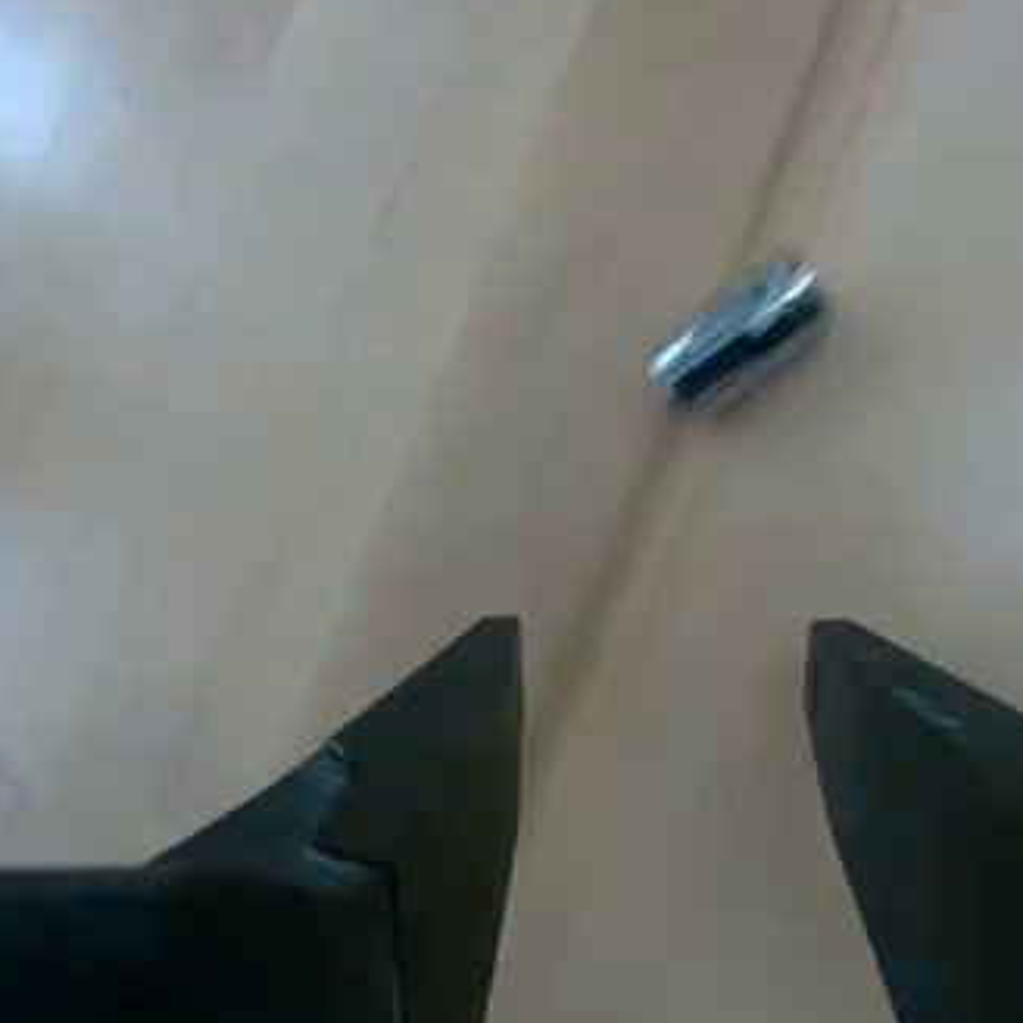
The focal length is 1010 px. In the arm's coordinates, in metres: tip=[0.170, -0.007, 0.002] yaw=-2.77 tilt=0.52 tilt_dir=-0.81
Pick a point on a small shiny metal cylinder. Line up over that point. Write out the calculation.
Small shiny metal cylinder: pixel (759, 329)
Going straight down, the gripper lands at: (686, 653)
Error right in the image ≈ 0.011 m
Error up in the image ≈ 0.039 m
Image right, in the arm's axes = (cos(yaw), sin(yaw)) = (cos(-2.77), sin(-2.77)) = (-0.932, -0.363)
Image up, in the arm's axes = (-sin(yaw), cos(yaw)) = (0.363, -0.932)
Move = error right · image right + error up · image up = 0.011 · (-0.932, -0.363) + 0.039 · (0.363, -0.932) = (0.004, -0.040) m
New position = tip + move = (0.170, -0.007) + (0.004, -0.040) = (0.174, -0.047) m
Length of the move = √(0.004² + (-0.040)²) = 0.040 m
Lined up before moving (within 0.02 m)? 0.040 ≥ 0.02, so no
